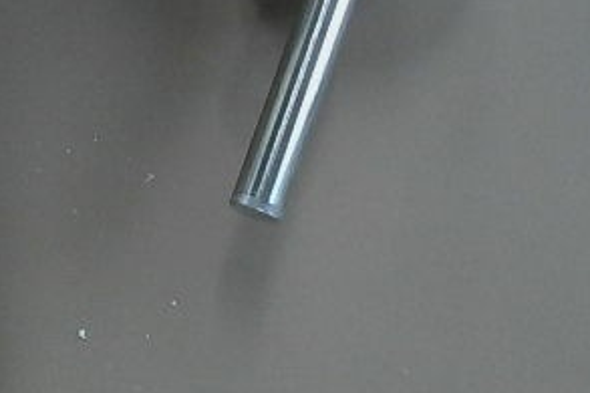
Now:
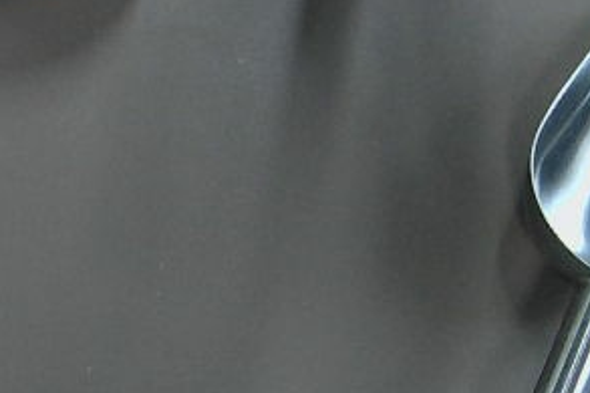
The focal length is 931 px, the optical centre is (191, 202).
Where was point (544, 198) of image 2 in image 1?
out of view
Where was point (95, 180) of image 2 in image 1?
out of view
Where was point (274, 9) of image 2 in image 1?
out of view
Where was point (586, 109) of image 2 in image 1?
out of view
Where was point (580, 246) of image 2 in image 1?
out of view
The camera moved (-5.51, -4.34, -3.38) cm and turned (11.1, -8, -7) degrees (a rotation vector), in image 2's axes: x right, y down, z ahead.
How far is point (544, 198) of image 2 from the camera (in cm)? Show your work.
Match in image 1: out of view, so can't triangulate
Estimated depth ≈ 36.8 cm
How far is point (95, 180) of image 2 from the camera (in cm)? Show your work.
Match in image 1: out of view, so can't triangulate
Estimated depth ≈ 42.1 cm
